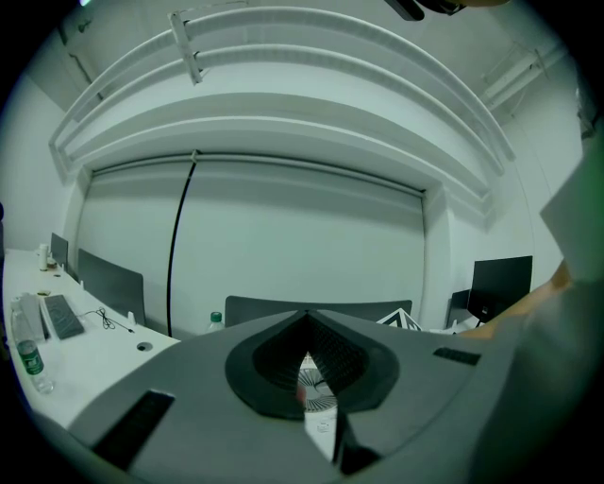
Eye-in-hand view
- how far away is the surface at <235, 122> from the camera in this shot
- 631 millimeters
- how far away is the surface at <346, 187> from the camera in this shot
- 888 millimeters
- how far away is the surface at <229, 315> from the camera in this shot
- 440 millimeters
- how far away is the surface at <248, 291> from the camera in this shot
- 728 millimeters
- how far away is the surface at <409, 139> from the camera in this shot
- 726 millimeters
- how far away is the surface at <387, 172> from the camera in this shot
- 857 millimeters
